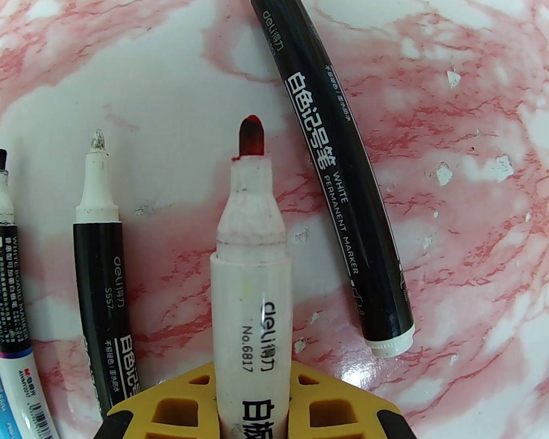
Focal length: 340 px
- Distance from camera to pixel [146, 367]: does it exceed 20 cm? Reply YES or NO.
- NO.
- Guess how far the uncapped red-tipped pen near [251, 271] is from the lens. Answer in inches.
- 2.2 in.
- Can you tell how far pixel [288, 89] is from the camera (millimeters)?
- 86 mm.
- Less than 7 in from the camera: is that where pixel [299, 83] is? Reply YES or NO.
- YES.
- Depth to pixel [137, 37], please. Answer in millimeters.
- 92 mm.
